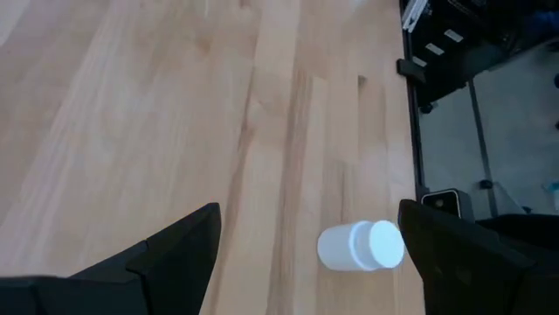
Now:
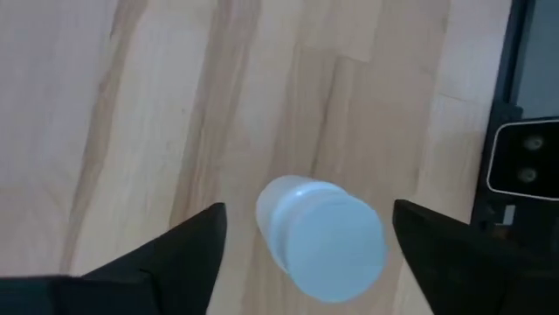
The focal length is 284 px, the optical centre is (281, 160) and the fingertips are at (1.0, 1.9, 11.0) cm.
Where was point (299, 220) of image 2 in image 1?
[371, 231]
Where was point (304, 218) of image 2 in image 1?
[373, 230]
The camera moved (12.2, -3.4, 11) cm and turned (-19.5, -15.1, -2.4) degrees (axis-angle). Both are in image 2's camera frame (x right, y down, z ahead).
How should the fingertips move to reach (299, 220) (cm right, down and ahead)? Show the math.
Match in image 1: (371, 231)
Lens distortion: small
With the camera's turn undone = (371, 231) rotated by (19.5, 15.1, 2.4) degrees = (458, 141)
Parallax in x = 458 - 299 = 159 px
Pixels from centre = 458 - 281 = 177 px
Depth = (focal length · move right - pixels from centre · move ahead) / parallax = (284 · 12.2 - 177 · 11) / 159 = (3464.8 - 1947) / 159 = 1517.8 / 159 = 9.5 cm
Right of the camera = (x - centre x) · depth / focal length = (299 - 281) · 9.5 / 284 = 0.6 cm
Down from the camera = (y - centre y) · depth / focal length = (220 - 160) · 9.5 / 284 = 2.0 cm
Offset = (right, down, depth) - fingertips = (0.6, 2.0, 9.5) - (1.0, 1.9, 11.0) = (-0.4, 0.1, -1.5) cm
Between the fingers? yes
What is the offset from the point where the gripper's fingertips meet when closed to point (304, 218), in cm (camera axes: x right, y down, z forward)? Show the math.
Match in image 1: (373, 230)
Lens distortion: small
With the camera's turn undone = (373, 230) rotated by (19.5, 15.1, 2.4) degrees = (461, 140)
Parallax in x = 461 - 304 = 157 px
Pixels from centre = 461 - 281 = 180 px
Depth = (focal length · move right - pixels from centre · move ahead) / parallax = (284 · 12.2 - 180 · 11) / 157 = (3464.8 - 1980) / 157 = 1484.8 / 157 = 9.5 cm
Right of the camera = (x - centre x) · depth / focal length = (304 - 281) · 9.5 / 284 = 0.8 cm
Down from the camera = (y - centre y) · depth / focal length = (218 - 160) · 9.5 / 284 = 1.9 cm
Offset = (right, down, depth) - fingertips = (0.8, 1.9, 9.5) - (1.0, 1.9, 11.0) = (-0.2, 0.0, -1.5) cm
Between the fingers? yes
